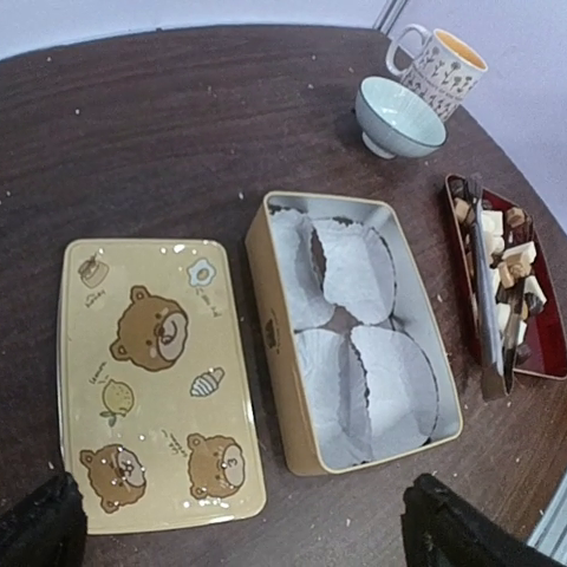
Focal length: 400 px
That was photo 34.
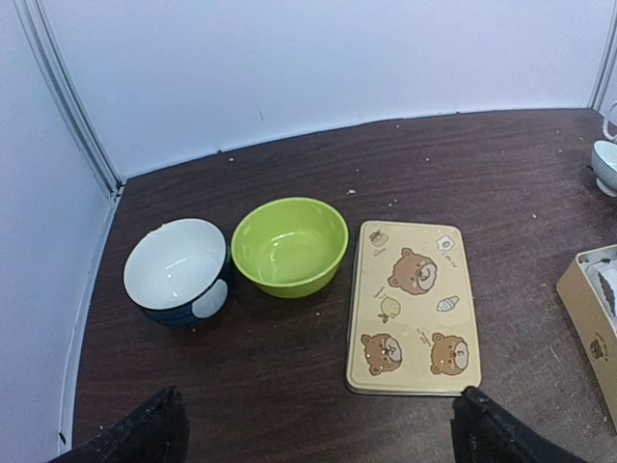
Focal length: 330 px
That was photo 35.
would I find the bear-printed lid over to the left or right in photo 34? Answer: left
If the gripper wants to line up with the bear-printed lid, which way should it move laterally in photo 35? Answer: right
